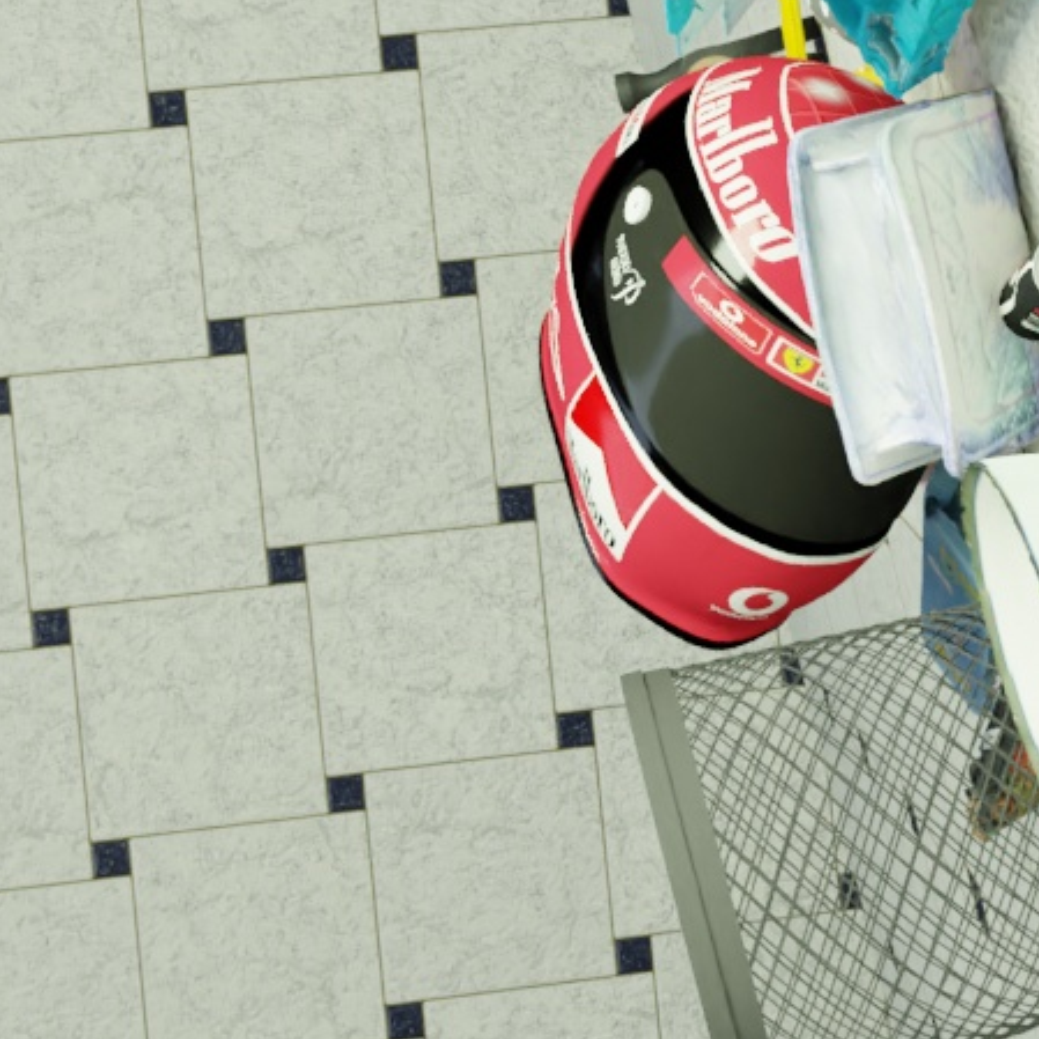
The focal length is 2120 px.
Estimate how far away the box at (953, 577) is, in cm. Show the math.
Edges: (931, 470), (977, 716)
True size ≈ 14.0 cm
Size in pixels = √((977 - 931)² + (716 - 470)²) = 250 px
Depth = focal length · true size / size in pixels = 2120 · 14.0 / 250 = 118.7 cm
